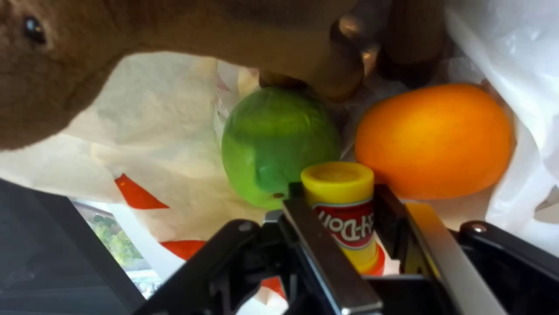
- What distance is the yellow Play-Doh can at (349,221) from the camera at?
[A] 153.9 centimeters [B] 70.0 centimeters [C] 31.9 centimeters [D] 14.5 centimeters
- D
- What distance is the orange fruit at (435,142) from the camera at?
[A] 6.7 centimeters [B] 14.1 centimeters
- B
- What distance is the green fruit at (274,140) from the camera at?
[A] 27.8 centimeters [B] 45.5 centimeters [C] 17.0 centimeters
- C
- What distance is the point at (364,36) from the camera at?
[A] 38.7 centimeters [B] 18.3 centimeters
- B
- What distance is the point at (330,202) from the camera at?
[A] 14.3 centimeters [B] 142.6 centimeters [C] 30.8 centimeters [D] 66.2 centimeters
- A
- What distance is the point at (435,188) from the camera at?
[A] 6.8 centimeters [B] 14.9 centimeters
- B
